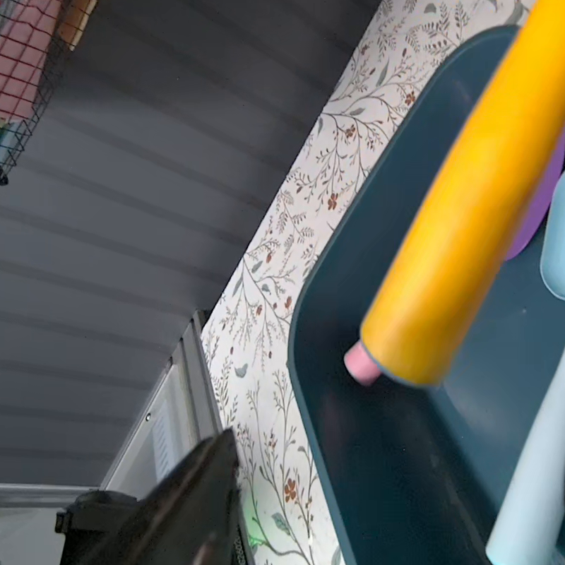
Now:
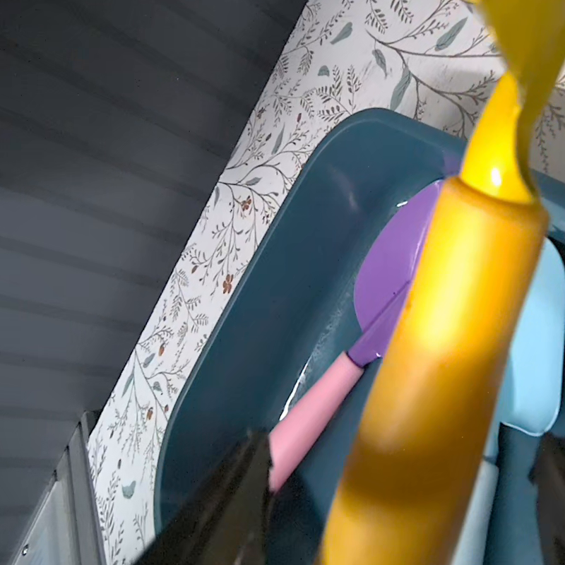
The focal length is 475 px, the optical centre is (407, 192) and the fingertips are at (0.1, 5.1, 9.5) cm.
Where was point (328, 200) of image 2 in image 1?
[447, 113]
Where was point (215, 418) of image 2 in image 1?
[335, 301]
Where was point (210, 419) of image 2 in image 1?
[331, 303]
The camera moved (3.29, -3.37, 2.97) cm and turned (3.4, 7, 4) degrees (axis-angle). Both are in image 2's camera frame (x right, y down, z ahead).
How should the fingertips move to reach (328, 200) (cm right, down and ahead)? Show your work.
Same point in image 1: (447, 113)
Lens distortion: small, but non-square pixels can throw off triangulation
Estimated depth: about 29.2 cm
Right of the camera = (x - centre x) * depth / focal length = (328 - 407) * 29.2 / 475 = -4.9 cm
Down from the camera = (y - centre y) * depth / focal length = (200 - 192) * 29.2 / 475 = 0.5 cm
From the fingertips = (right, down, depth) - fingertips = (-4.9, 0.5, 29.2) - (0.1, 5.1, 9.5) = (-5.0, -4.6, 19.7) cm
Would closing now pinch that exact spot? no
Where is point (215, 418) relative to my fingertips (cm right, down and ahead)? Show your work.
Same point in image 1: (335, 301)
Lens distortion: small, but non-square pixels can throw off triangulation
Estimated depth: about 29.1 cm
Right of the camera: about -11.7 cm
Down from the camera: about 12.9 cm
From the fingertips = (right, down, depth) - fingertips = (-11.7, 12.9, 29.1) - (0.1, 5.1, 9.5) = (-11.8, 7.8, 19.6) cm
Would closing now pinch that exact spot? no
